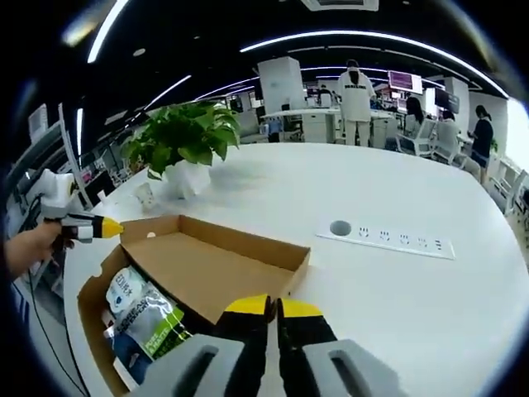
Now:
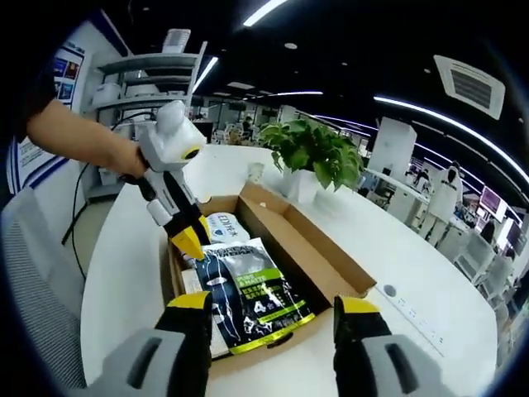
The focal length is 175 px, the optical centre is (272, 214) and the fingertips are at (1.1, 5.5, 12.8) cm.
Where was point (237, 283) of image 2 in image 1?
[148, 352]
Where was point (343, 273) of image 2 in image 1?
[265, 258]
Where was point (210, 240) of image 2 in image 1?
[115, 315]
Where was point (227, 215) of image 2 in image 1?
[122, 272]
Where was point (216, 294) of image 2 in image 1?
[140, 373]
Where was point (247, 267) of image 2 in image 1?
[149, 326]
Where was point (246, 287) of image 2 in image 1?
[157, 351]
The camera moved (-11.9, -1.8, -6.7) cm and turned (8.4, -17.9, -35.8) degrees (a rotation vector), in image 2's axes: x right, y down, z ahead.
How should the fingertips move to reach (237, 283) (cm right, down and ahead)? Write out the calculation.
Same point in image 1: (148, 352)
Lens distortion: too large to triangulate
Estimated depth ≈ 20.1 cm
Right of the camera ≈ -4.3 cm
Down from the camera ≈ 8.6 cm
From the fingertips = (right, down, depth) - fingertips = (-4.3, 8.6, 20.1) - (1.1, 5.5, 12.8) = (-5.4, 3.1, 7.3) cm
Between the fingers? no
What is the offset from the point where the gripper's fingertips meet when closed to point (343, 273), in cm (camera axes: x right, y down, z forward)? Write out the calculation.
Same point in image 1: (265, 258)
Lens distortion: too large to triangulate
Estimated depth ≈ 31.4 cm
Right of the camera ≈ 14.2 cm
Down from the camera ≈ 11.8 cm
From the fingertips = (right, down, depth) - fingertips = (14.2, 11.8, 31.4) - (1.1, 5.5, 12.8) = (13.1, 6.3, 18.6) cm
Between the fingers? no
